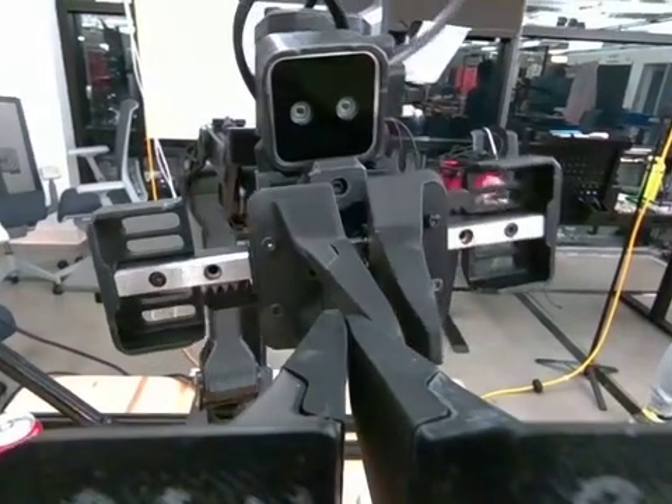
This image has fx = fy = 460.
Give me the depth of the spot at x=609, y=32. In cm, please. I'd say 322.1 centimetres.
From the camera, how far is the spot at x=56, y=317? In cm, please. The camera is 242.3 centimetres from the spot at x=56, y=317.
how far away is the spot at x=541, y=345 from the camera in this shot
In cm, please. It's about 253.3 centimetres away.
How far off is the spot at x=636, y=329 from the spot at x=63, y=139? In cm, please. Roughly 385.7 centimetres.
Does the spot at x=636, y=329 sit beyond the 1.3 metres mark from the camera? yes
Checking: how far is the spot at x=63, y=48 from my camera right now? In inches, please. The depth is 114.6 inches.
